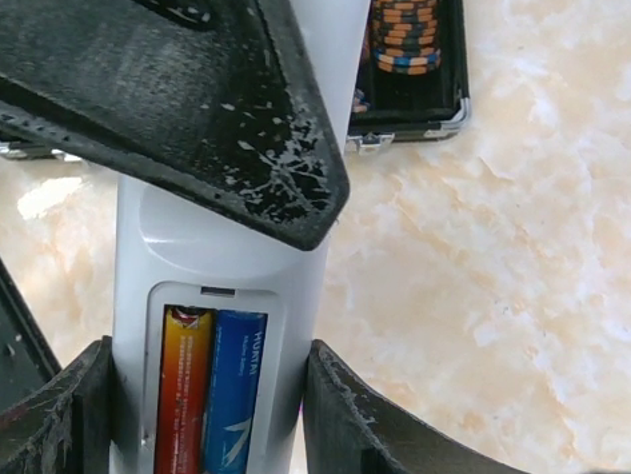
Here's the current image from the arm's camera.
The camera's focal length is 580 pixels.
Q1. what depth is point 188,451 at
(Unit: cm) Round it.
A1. 13 cm.

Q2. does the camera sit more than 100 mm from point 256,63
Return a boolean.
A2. False

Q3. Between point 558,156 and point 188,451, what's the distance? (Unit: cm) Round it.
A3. 34 cm.

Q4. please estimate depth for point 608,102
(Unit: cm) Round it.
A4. 41 cm.

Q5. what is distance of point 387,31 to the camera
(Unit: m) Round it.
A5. 0.36 m.

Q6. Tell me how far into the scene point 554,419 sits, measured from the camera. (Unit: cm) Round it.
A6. 38 cm.

